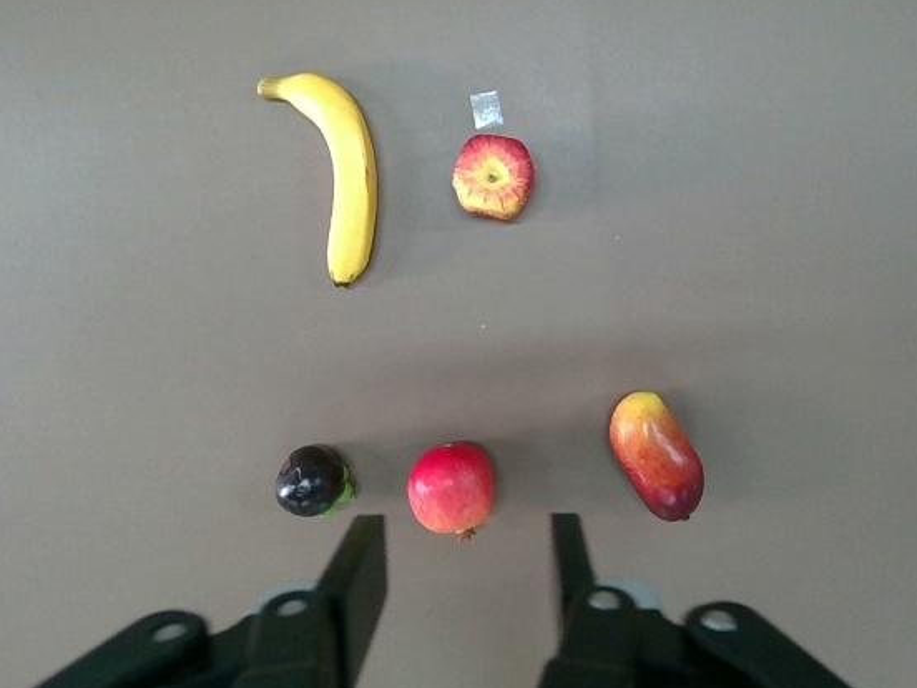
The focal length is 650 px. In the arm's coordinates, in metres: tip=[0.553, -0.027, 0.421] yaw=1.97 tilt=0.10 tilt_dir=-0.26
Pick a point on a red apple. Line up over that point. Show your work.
Red apple: at (494, 175)
Going straight down, the gripper lands at: (525, 298)
Error right in the picture ≈ -0.022 m
Error up in the picture ≈ 0.108 m
Picture right, in the arm's axes = (cos(yaw), sin(yaw)) = (cos(1.97), sin(1.97)) = (-0.389, 0.921)
Picture up, in the arm's axes = (-sin(yaw), cos(yaw)) = (-0.921, -0.389)
Move = error right * picture right + error up * picture up = -0.022 * (-0.389, 0.921) + 0.108 * (-0.921, -0.389) = (-0.091, -0.062) m
Target = tip + move = (0.553, -0.027) + (-0.091, -0.062) = (0.462, -0.089) m
Length of the move = sqrt((-0.091)^2 + (-0.062)^2) = 0.110 m
Already lined up (within 0.02 m)? 0.110 >= 0.02, so no
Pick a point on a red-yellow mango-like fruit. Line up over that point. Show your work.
Red-yellow mango-like fruit: at (657, 456)
Going straight down, the gripper lands at: (525, 298)
Error right in the picture ≈ 0.112 m
Error up in the picture ≈ -0.128 m
Picture right, in the arm's axes = (cos(yaw), sin(yaw)) = (cos(1.97), sin(1.97)) = (-0.389, 0.921)
Picture up, in the arm's axes = (-sin(yaw), cos(yaw)) = (-0.921, -0.389)
Move = error right * picture right + error up * picture up = 0.112 * (-0.389, 0.921) + (-0.128) * (-0.921, -0.389) = (0.074, 0.153) m
Target = tip + move = (0.553, -0.027) + (0.074, 0.153) = (0.627, 0.126) m
Length of the move = sqrt(0.074^2 + 0.153^2) = 0.170 m
Already lined up (within 0.02 m)? 0.170 >= 0.02, so no
